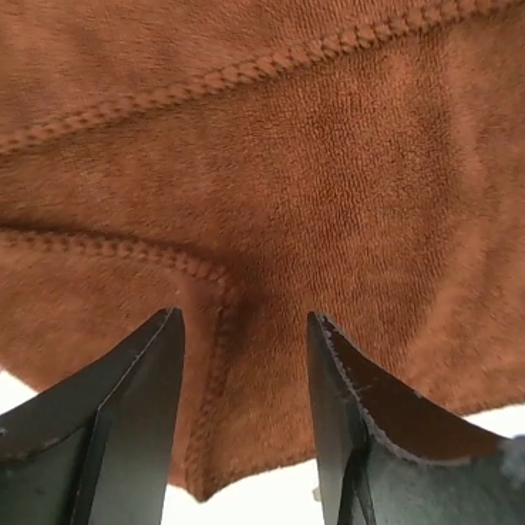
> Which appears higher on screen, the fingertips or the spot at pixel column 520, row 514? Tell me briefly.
In the picture, the fingertips appear higher than the spot at pixel column 520, row 514.
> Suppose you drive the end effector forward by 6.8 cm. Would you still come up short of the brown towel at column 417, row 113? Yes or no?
No
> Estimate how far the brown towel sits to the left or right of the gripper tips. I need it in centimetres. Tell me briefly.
5.0 cm right, more or less.
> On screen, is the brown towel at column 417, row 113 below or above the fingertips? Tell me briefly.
In the picture, the brown towel at column 417, row 113 is above the fingertips.
